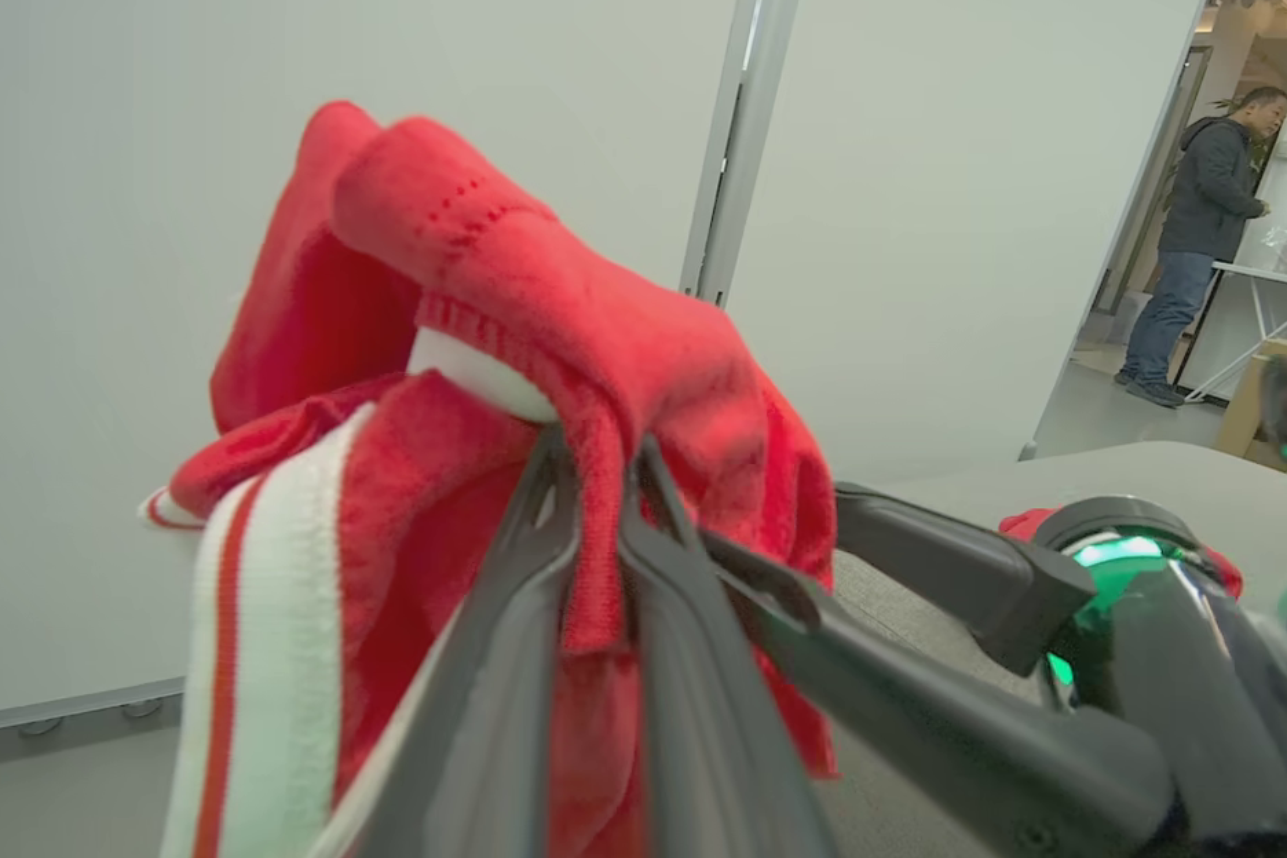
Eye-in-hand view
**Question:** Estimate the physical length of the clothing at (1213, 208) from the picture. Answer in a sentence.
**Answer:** My estimate is 0.57 m.

